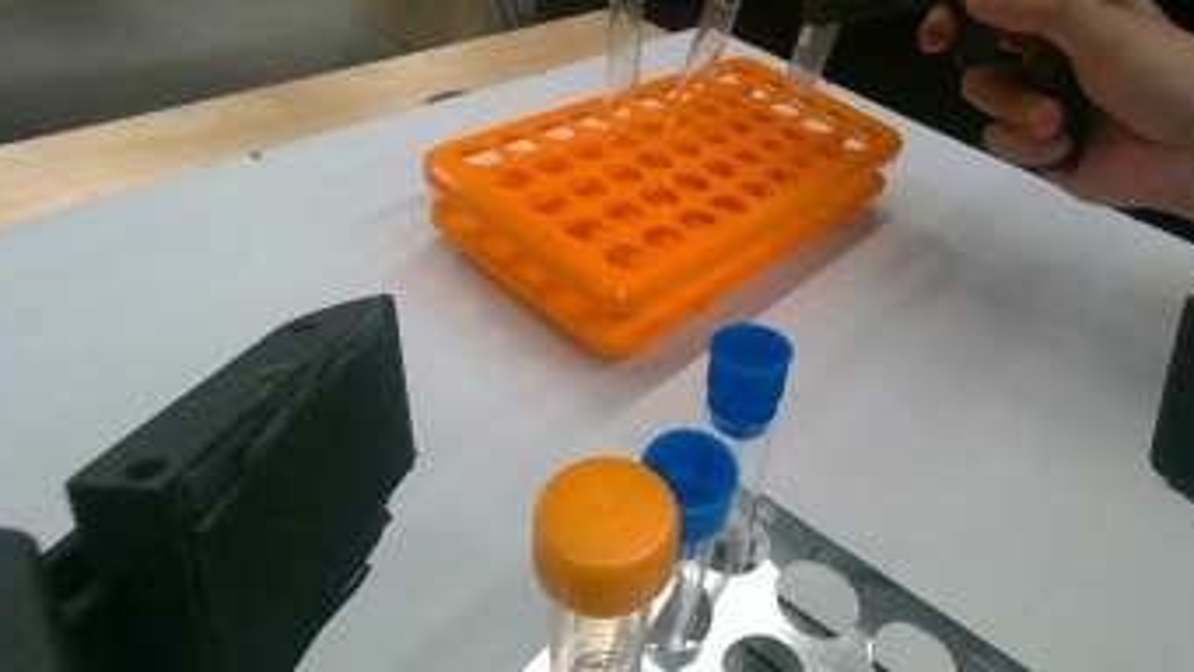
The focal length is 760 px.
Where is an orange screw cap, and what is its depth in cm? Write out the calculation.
Location: (604, 544)
Endpoints: (605, 460), (605, 617)
Apparent size = 617 − 460 = 157 px
Physical size ≈ 2.2 cm
Depth = focal length × physical size / apparent size = 760 × 2.2 / 157 = 10.6 cm
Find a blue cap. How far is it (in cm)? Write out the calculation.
Location: (688, 456)
Endpoints: (675, 432), (720, 526)
Apparent size = √((720 − 675)² + (526 − 432)²) = 104 px
Physical size ≈ 1.7 cm
Depth = focal length × physical size / apparent size = 760 × 1.7 / 104 = 12.4 cm
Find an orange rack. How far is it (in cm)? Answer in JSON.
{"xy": [625, 211], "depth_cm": 32.7}
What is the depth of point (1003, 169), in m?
0.546
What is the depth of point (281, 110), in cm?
46.2
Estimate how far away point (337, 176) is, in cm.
38.5
